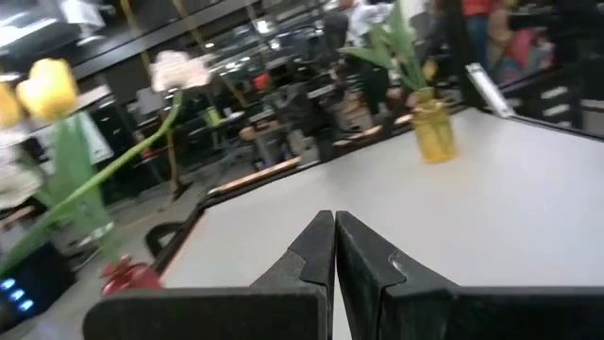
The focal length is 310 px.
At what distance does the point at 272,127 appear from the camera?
24.08 inches

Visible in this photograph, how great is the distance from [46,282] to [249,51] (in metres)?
3.71

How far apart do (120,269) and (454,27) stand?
0.76 m

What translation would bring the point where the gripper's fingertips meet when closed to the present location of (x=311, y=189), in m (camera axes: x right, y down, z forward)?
(0.004, 0.015, 0.542)

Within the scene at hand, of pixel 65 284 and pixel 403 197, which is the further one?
pixel 65 284

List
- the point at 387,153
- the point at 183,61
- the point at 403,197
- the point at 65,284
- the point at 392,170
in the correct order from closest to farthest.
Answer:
the point at 183,61 < the point at 403,197 < the point at 392,170 < the point at 387,153 < the point at 65,284

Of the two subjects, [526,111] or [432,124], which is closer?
[432,124]

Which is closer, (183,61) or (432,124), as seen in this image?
(183,61)

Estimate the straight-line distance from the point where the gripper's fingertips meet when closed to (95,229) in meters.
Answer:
0.28

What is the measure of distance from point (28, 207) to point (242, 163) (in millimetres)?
2471

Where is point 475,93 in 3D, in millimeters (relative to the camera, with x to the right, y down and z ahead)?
(397, -187, 710)

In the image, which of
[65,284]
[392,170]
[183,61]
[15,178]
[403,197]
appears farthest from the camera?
[65,284]

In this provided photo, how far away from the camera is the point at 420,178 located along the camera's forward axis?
0.51 m

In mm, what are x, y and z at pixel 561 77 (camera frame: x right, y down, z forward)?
(582, -216, 688)

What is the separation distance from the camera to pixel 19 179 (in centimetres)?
21.1

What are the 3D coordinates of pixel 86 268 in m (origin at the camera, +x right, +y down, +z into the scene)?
(-2.408, 1.051, 3.329)

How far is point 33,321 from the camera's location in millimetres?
2643

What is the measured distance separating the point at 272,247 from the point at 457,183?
0.991 feet

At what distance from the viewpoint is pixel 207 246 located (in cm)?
59.4

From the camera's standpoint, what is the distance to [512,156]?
1.537 feet

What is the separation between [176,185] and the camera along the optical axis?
184.95 inches

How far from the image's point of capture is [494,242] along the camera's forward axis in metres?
0.33

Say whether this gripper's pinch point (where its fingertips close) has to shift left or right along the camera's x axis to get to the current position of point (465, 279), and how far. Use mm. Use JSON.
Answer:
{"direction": "right", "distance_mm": 147}

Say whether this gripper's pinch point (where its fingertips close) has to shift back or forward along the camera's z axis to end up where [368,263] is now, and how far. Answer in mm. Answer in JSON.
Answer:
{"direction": "back", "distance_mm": 41}

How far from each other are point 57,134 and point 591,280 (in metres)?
0.48

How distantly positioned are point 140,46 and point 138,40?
0.10 m

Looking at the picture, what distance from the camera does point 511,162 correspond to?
0.45 metres
